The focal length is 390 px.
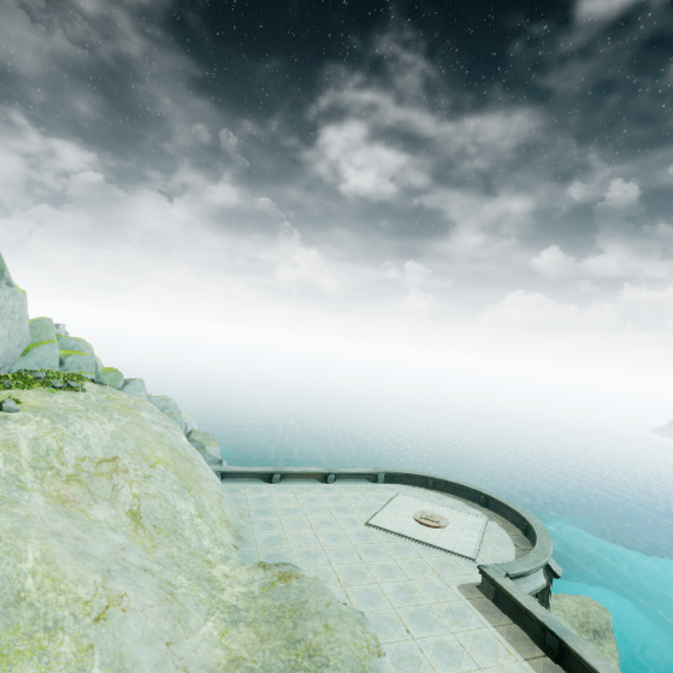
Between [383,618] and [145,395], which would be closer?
[383,618]

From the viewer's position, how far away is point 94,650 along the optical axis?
29.5 ft

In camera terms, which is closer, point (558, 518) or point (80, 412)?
point (80, 412)

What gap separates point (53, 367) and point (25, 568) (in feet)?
53.5

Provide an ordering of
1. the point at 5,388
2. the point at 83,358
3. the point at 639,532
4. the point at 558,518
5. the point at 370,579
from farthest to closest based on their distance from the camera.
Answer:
the point at 639,532 > the point at 558,518 > the point at 83,358 > the point at 5,388 > the point at 370,579

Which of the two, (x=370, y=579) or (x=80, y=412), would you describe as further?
(x=80, y=412)

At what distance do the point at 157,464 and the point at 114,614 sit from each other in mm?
7841

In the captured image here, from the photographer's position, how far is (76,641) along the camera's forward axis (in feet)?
29.1

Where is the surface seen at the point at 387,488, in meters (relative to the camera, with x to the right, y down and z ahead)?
(3.53, 10.45, 26.54)

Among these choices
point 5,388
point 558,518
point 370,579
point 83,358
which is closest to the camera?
point 370,579

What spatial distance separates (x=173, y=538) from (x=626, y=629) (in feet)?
128

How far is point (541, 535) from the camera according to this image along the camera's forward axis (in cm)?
1972

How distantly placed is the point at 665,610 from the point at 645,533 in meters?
41.1

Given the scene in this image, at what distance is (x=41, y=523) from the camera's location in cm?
1067

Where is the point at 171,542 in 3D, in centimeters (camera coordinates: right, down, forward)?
(-617, 774, 1478)

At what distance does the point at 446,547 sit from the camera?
62.3 ft

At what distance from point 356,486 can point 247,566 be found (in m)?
11.6

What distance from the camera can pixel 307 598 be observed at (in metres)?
13.6

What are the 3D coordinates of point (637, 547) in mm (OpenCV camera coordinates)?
(48268, 33764, 60623)

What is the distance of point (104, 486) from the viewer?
14419 mm

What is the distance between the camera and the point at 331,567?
645 inches

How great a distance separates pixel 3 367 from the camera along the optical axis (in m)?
19.1

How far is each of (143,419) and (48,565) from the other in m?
10.9
